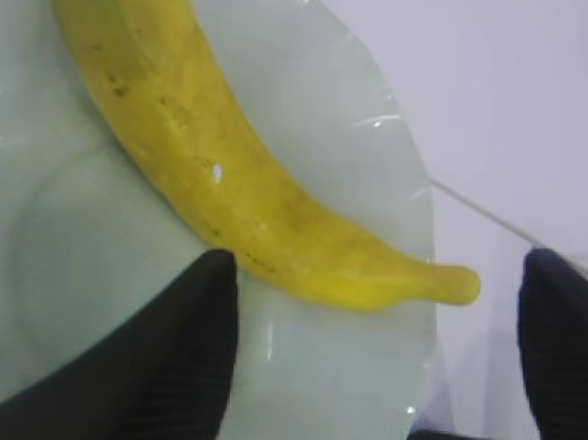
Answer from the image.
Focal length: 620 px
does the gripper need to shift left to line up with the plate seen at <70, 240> Yes.
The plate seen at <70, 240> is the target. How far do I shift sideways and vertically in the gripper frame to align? The gripper should go 10.4 centimetres left and 3.8 centimetres down.
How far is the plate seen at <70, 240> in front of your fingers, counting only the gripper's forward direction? 8.3 centimetres ahead.
